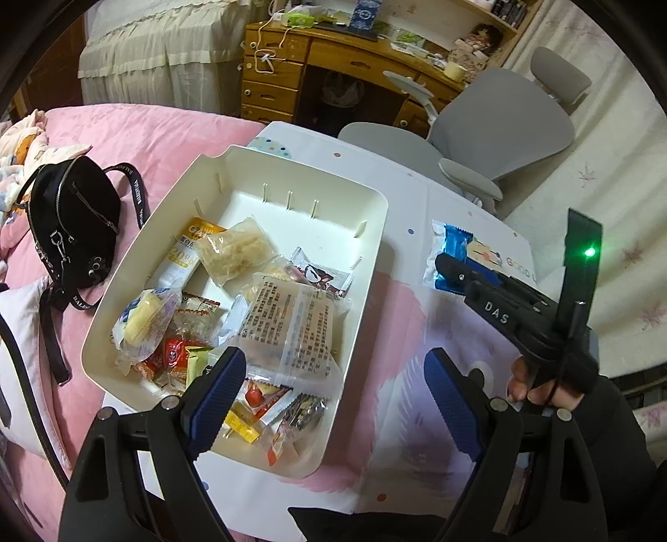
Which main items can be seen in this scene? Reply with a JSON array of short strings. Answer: ["cream plastic bin", "packaged snacks", "black bag", "bed with pink cover", "grey chair", "wooden desk", "curtain", "white table", "black gripper devices"]
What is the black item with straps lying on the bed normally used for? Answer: It is normally used for carrying personal belongings.
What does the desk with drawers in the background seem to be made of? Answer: It seems to be made of wood.
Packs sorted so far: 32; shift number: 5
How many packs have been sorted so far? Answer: 32 packs
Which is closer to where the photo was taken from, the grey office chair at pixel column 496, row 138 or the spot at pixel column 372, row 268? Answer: the spot at pixel column 372, row 268
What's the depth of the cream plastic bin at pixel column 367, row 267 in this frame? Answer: approx. 26.7 cm
